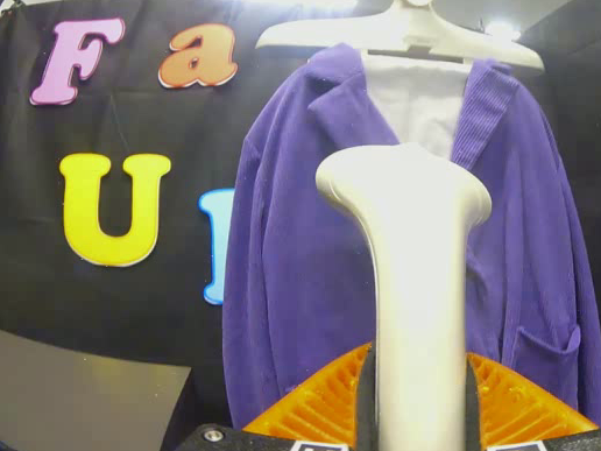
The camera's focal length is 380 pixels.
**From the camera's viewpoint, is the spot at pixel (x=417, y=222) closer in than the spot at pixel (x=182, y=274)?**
yes

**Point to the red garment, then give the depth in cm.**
There isn't a red garment in this view.

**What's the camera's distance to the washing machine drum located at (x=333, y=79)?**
I'd need a view that shows the washing machine drum, and this one doesn't.

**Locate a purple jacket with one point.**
(x=316, y=240)

